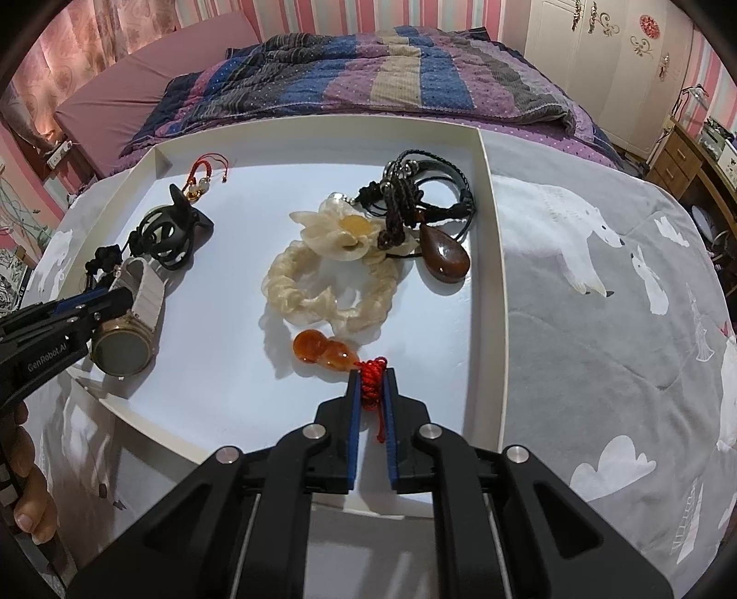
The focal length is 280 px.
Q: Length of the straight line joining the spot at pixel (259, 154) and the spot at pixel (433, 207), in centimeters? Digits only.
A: 16.5
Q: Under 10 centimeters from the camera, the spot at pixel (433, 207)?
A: no
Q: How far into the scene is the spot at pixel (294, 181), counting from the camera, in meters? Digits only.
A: 0.202
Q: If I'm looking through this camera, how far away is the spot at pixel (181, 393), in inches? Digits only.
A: 5.2
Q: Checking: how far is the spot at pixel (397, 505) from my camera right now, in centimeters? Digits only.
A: 10.6
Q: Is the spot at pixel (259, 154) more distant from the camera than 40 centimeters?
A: no
